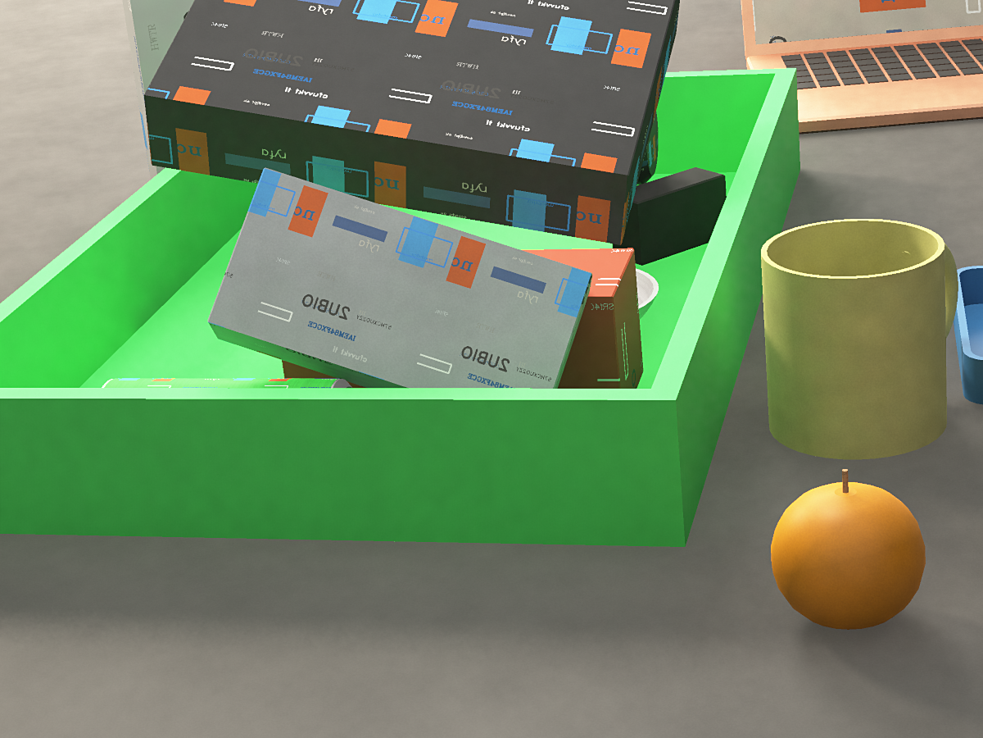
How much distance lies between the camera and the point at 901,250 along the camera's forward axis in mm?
1106

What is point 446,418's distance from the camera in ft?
3.274

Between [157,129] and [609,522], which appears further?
[157,129]

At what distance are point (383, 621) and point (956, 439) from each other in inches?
12.61

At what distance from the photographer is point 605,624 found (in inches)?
36.76

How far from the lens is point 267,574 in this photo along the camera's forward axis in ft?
3.312

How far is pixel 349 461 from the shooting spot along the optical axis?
101.8 centimetres

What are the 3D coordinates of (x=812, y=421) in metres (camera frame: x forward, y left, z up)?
(1.070, -0.162, -0.026)

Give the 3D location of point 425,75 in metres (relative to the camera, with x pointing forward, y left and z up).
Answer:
(1.287, 0.040, 0.178)

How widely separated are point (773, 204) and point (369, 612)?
51.2 cm

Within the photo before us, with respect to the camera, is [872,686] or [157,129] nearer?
[872,686]

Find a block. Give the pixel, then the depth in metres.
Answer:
(673,214), 1.366 metres

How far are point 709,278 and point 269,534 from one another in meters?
0.268

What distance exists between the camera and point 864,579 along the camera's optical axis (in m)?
0.876

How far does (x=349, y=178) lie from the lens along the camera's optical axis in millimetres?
1277

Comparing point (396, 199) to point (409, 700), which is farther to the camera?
point (396, 199)

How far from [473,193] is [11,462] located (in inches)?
13.44

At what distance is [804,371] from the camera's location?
1.062 metres
